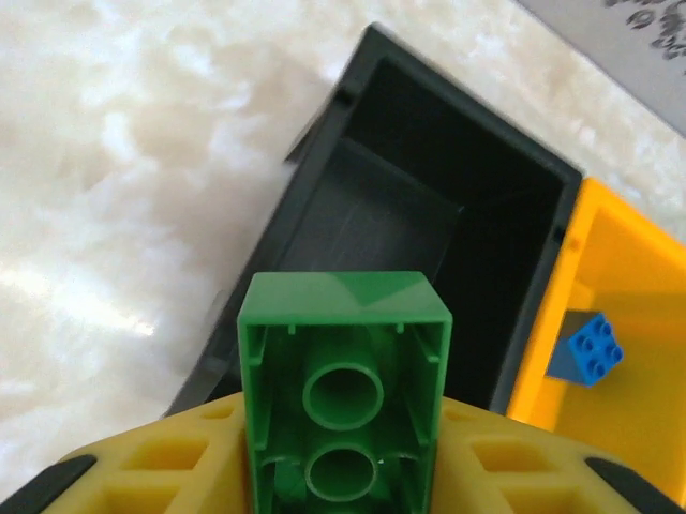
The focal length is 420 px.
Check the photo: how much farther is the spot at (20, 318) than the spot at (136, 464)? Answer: Estimated 12.0 centimeters.
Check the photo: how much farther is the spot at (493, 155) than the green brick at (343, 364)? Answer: Estimated 12.5 centimeters.
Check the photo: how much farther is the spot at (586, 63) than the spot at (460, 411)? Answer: Estimated 22.5 centimeters.
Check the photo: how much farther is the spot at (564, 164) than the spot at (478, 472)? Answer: Estimated 13.0 centimeters.
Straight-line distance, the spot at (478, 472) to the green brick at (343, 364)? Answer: Close to 2.6 centimeters.
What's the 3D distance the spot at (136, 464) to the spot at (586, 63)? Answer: That's roughly 36.8 centimeters.
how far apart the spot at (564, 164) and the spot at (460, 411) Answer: approx 15.4 centimeters
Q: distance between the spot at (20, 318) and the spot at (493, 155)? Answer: Somewhere around 22.6 centimeters.
